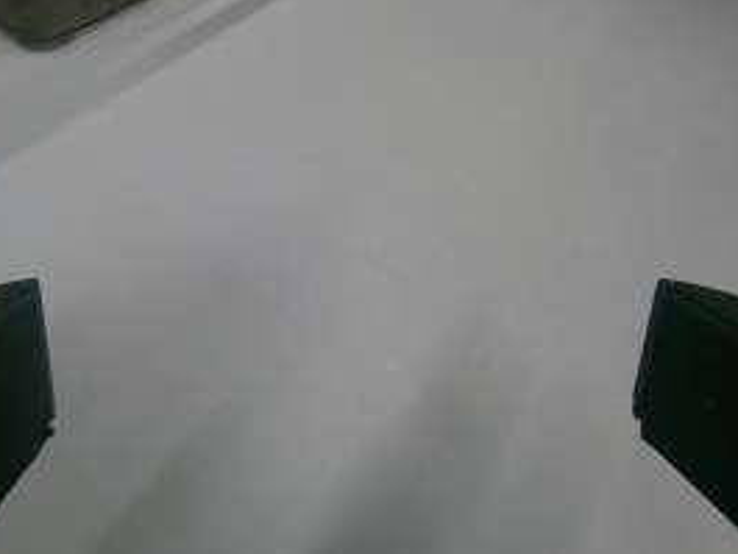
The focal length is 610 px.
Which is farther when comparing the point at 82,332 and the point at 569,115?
the point at 569,115

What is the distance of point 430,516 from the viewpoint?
13.0 cm

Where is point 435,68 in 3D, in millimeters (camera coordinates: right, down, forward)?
(24, -78, 228)

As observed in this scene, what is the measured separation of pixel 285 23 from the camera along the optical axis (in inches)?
8.81

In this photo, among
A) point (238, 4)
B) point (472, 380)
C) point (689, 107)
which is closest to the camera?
point (472, 380)

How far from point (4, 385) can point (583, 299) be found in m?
0.149

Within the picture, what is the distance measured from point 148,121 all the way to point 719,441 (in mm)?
161

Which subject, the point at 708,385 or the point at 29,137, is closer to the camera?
the point at 708,385

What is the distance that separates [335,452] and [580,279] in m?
0.090

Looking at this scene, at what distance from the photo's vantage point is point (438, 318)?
16.0 cm

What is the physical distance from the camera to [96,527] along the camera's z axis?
4.37 inches

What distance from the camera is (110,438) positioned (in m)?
0.121

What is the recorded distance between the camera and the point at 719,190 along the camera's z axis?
220mm

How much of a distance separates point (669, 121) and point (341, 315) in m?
0.161

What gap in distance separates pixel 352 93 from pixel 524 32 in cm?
9.3

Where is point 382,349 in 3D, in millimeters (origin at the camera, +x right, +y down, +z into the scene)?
(3, 18, 151)

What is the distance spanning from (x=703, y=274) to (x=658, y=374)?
0.118 m

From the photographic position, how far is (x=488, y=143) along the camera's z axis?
208 mm

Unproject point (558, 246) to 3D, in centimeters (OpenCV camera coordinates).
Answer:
(5.5, -0.9, 18.6)

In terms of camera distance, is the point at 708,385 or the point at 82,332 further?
the point at 82,332

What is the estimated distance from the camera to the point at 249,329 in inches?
5.68

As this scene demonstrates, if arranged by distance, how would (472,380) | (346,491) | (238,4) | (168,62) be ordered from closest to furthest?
(346,491), (472,380), (168,62), (238,4)

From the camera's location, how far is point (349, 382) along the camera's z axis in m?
0.143
